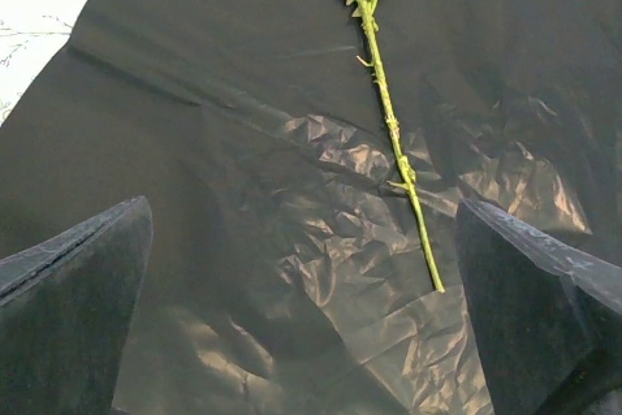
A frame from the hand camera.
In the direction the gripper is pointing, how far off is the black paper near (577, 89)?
Approximately 9.7 in.
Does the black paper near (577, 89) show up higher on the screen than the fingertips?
Yes.
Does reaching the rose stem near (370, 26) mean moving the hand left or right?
Right, that's it.
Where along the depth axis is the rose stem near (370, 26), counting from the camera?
The depth is 16.3 in.
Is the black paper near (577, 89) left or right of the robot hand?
The answer is right.
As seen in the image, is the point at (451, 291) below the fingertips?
Yes.
